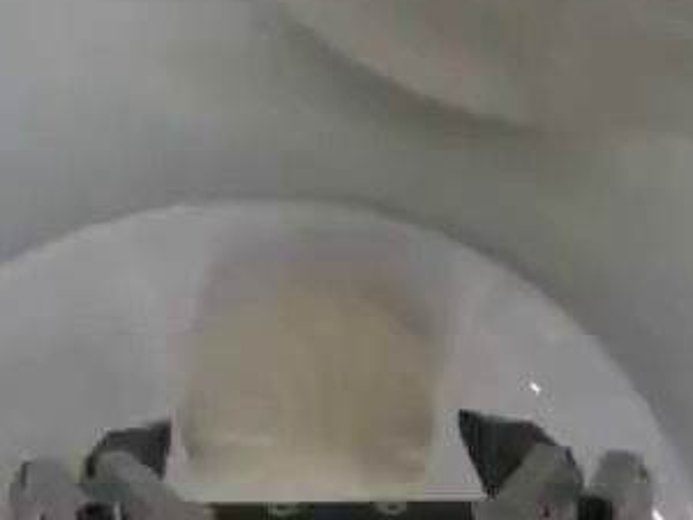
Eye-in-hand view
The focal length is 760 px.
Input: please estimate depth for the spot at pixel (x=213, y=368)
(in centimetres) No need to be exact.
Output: 23 cm
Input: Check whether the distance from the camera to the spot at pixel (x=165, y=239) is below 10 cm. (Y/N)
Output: N
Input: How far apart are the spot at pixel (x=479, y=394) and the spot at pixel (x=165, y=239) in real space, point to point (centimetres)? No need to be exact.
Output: 11 cm
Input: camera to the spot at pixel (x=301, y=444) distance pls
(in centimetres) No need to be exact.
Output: 23 cm
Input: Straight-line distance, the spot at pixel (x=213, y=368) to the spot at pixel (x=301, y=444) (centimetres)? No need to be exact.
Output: 4 cm
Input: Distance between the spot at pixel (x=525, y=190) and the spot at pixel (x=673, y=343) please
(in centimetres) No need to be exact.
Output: 8 cm
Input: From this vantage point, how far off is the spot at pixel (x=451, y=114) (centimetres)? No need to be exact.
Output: 26 cm
